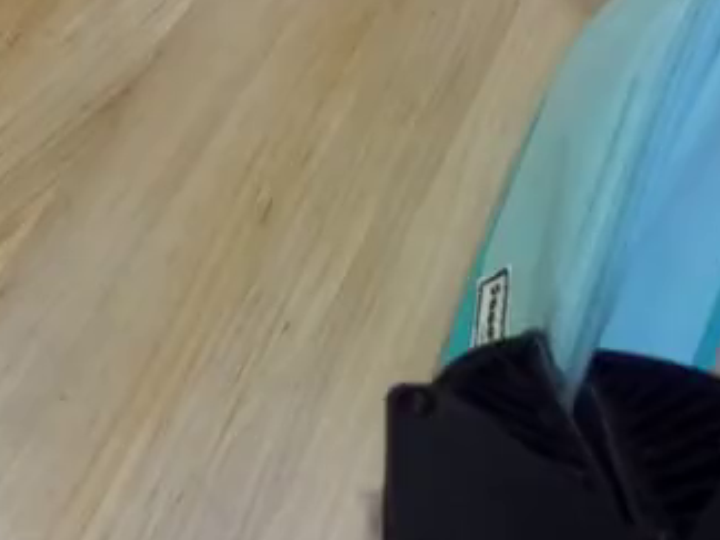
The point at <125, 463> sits 27.4cm from the camera.
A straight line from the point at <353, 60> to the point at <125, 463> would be 19.0cm long.
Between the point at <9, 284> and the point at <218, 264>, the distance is 7.9cm.
